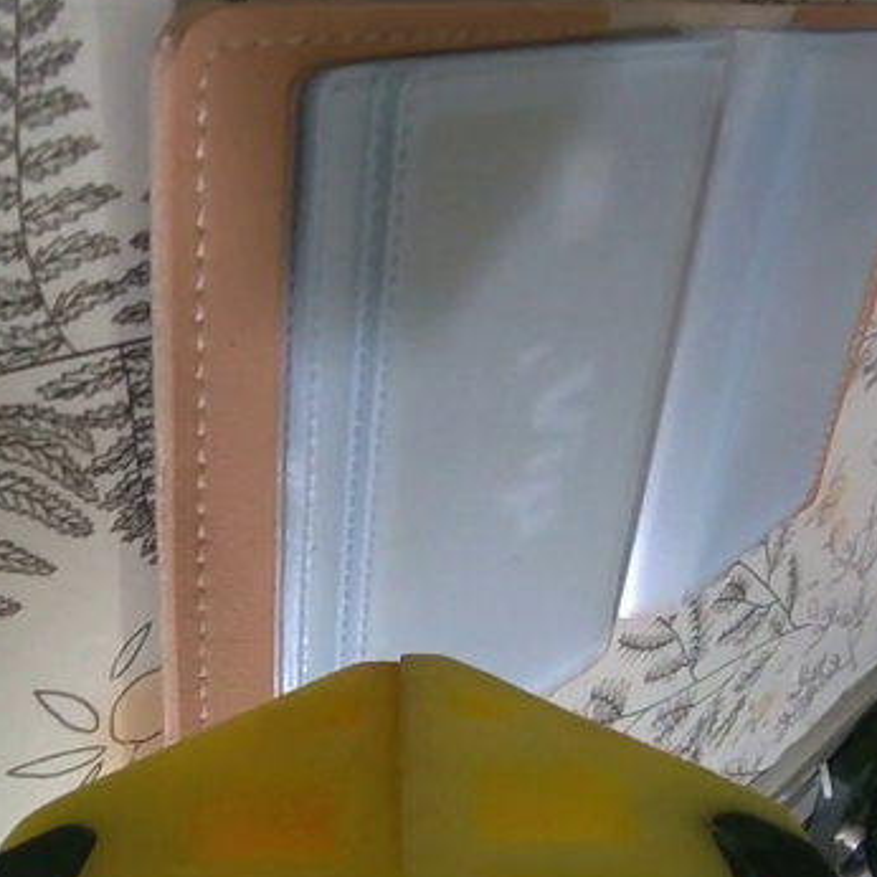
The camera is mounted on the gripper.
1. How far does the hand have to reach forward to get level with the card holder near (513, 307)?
About 3.2 centimeters
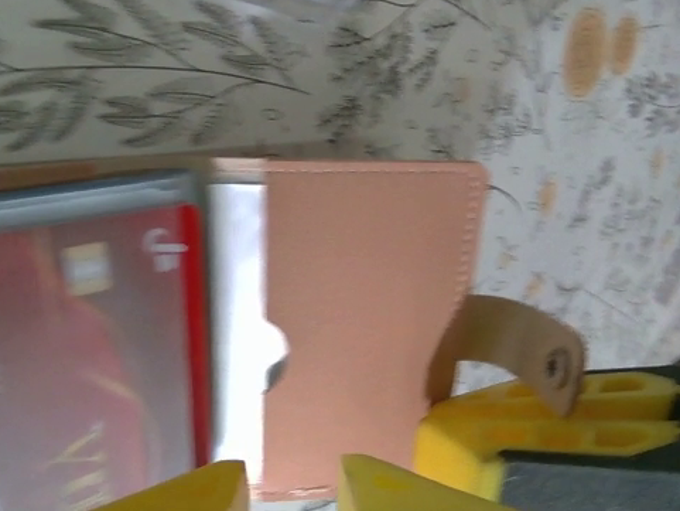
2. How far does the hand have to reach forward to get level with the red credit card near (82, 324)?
About 3.5 centimeters
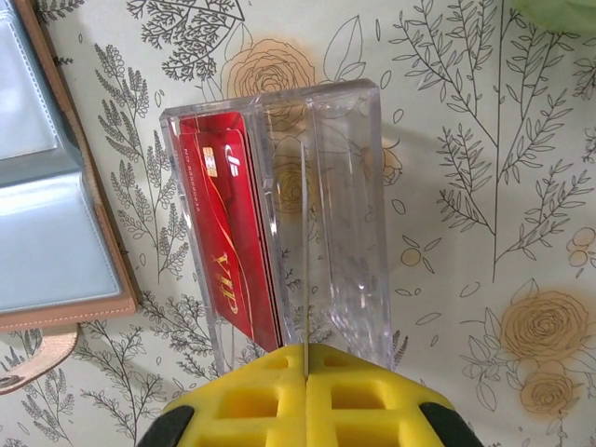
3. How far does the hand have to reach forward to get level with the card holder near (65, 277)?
About 8.0 centimeters
